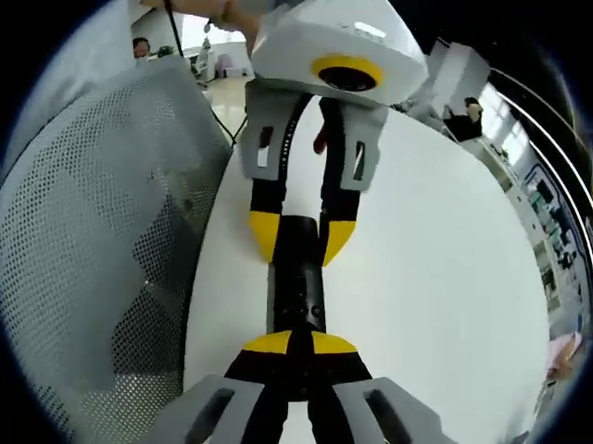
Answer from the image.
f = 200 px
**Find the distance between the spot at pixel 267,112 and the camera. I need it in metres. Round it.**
0.11m

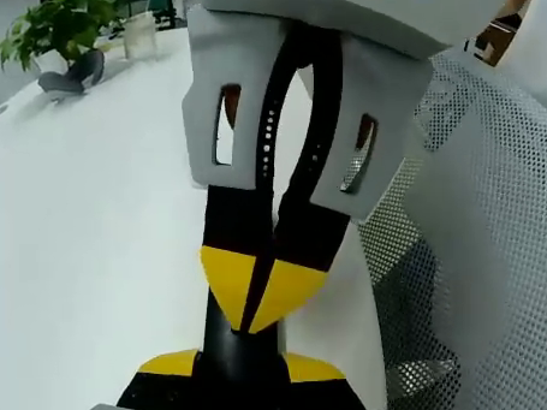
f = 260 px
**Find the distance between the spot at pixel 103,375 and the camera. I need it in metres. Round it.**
0.10m

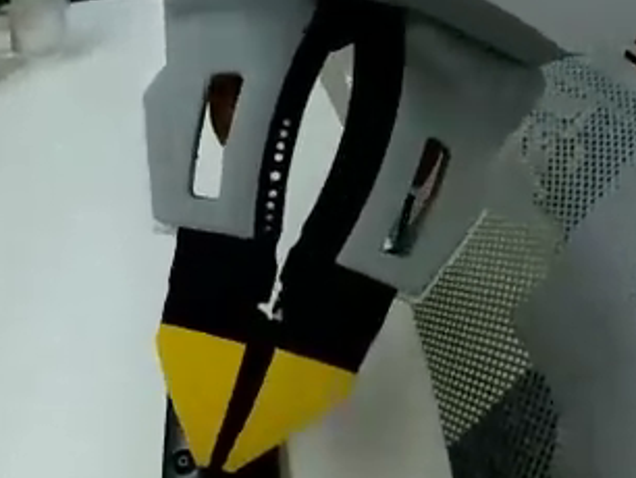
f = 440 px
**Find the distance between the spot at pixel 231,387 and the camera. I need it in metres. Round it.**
0.11m

